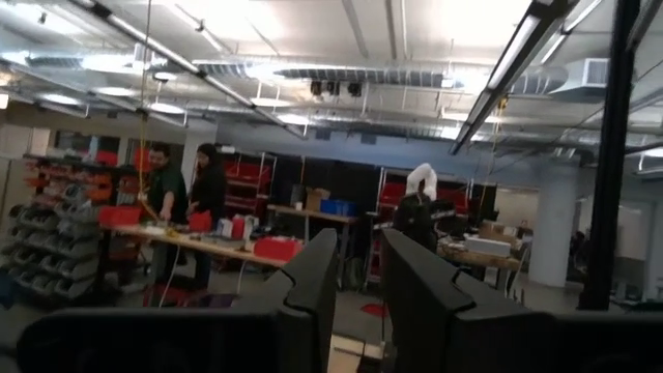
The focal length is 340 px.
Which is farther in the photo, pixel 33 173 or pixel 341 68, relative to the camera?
pixel 341 68

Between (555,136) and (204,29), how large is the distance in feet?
14.985

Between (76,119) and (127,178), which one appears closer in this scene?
(127,178)

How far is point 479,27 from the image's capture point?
2970 mm

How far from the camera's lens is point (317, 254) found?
84 mm

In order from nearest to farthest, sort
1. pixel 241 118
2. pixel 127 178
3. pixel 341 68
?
1. pixel 127 178
2. pixel 341 68
3. pixel 241 118

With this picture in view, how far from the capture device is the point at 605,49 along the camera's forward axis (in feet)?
10.143

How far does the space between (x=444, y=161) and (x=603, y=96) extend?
199.6 cm

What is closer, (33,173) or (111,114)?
(33,173)

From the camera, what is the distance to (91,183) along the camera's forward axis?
2627 mm

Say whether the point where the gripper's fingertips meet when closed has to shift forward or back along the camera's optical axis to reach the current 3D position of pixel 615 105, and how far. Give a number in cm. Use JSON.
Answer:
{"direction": "forward", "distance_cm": 55.4}

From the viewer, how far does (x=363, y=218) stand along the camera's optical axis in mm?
4160

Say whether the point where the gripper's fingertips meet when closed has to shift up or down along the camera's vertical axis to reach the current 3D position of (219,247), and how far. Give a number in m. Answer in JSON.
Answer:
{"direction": "down", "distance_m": 0.374}

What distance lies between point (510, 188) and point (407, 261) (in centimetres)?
538.3

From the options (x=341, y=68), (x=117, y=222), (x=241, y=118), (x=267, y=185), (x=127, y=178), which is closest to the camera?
(x=117, y=222)

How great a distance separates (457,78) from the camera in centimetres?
347.7

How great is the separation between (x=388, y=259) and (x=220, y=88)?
441.9 centimetres

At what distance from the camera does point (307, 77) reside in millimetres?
3840

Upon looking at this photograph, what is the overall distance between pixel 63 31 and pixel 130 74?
0.810 m

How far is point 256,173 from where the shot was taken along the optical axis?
15.219 feet

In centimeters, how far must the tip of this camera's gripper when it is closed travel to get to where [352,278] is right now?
408.3

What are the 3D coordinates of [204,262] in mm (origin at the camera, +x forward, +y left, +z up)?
(2906, 1122, -633)

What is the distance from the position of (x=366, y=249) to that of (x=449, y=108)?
82.84 inches

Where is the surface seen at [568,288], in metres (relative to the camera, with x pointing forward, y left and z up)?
(4.662, -3.294, -1.388)

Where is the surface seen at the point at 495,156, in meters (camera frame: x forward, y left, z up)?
(4.913, -2.383, 0.482)

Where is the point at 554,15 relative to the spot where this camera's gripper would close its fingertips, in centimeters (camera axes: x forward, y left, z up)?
(155.8, -110.1, 89.7)

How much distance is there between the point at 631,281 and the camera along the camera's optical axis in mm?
4119
